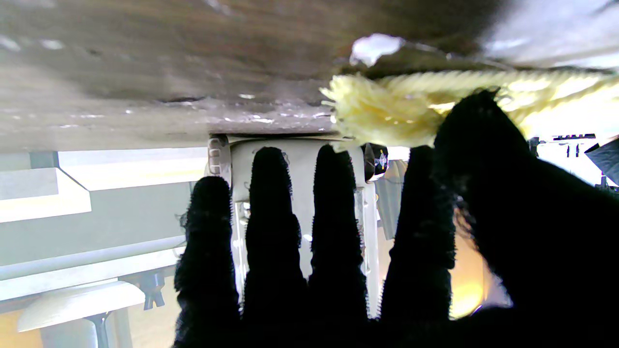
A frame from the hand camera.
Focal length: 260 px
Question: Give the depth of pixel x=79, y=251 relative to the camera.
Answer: Depth: 0.397 m.

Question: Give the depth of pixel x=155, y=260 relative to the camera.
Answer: Depth: 0.443 m.

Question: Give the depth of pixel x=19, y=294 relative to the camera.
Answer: Depth: 0.359 m.

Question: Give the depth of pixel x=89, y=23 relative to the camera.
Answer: Depth: 0.042 m.

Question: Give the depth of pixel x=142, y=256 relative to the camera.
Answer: Depth: 0.435 m.

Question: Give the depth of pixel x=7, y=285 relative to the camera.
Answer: Depth: 0.354 m.

